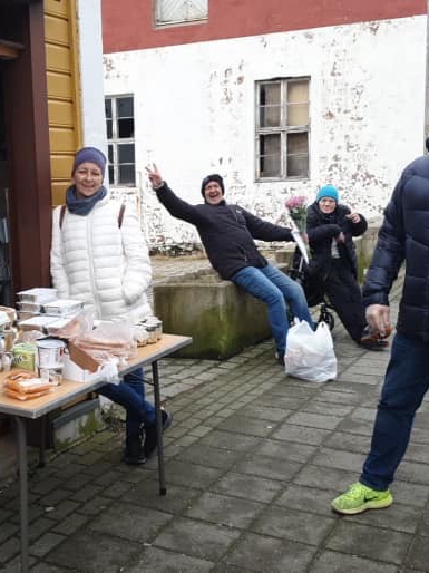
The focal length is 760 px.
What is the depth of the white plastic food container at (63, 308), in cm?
335.4
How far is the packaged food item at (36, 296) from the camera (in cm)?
350.8
